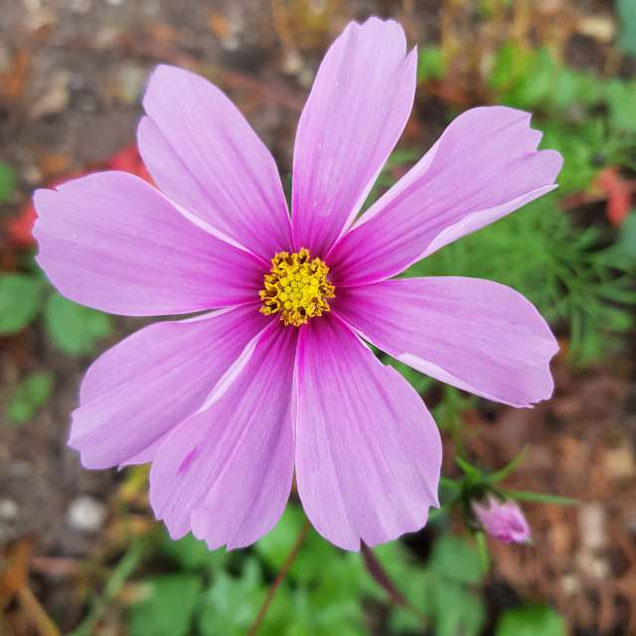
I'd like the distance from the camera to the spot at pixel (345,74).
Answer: About 14.5 cm.
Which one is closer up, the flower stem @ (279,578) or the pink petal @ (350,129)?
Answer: The pink petal.
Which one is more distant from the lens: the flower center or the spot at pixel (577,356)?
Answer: The spot at pixel (577,356).
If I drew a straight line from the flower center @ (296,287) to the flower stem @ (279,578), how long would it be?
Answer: About 5.3 cm.
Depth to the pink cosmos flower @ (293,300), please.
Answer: About 15.3 cm.
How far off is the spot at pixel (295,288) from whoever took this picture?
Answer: About 15.3 cm.
